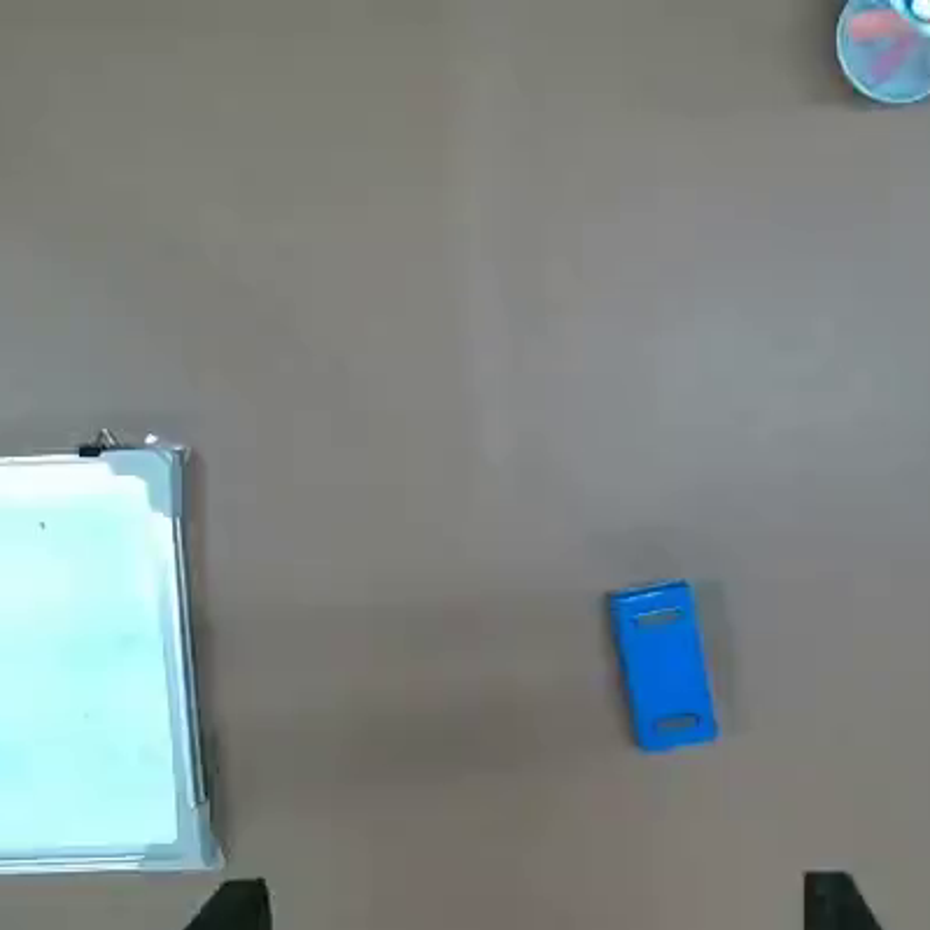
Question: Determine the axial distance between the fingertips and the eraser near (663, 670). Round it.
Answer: 0.44 meters.

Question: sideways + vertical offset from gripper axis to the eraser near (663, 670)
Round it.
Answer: 0.05 meters to the right and 0.07 meters down.

